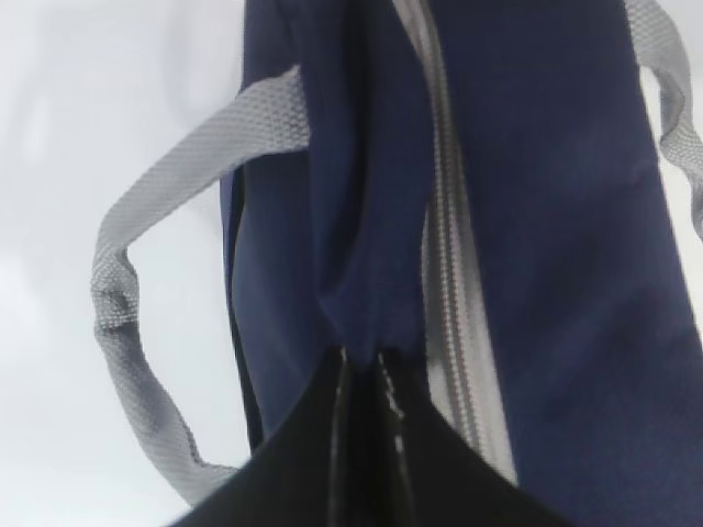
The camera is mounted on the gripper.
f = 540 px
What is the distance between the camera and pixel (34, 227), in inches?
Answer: 11.2 in
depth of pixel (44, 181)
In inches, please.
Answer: 11.2 in
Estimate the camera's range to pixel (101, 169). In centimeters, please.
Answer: 28.4 cm
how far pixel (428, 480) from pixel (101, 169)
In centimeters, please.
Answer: 26.5 cm
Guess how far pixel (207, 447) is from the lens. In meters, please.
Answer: 0.286 m
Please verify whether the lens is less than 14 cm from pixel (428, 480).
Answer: Yes
